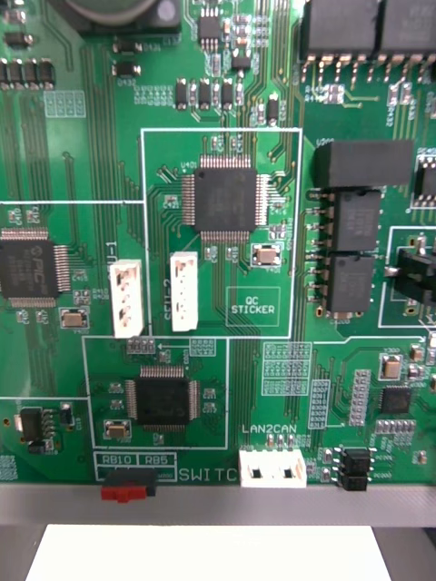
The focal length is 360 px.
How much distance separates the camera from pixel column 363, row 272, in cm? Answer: Somewhere near 21.0 centimeters.
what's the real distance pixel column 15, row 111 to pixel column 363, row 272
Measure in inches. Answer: Roughly 8.6 inches.
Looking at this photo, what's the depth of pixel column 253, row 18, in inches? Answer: I'd estimate 7.3 inches.
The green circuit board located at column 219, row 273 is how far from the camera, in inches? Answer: It's about 8.8 inches away.
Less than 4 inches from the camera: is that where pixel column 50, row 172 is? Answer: No.
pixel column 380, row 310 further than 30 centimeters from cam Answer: No.
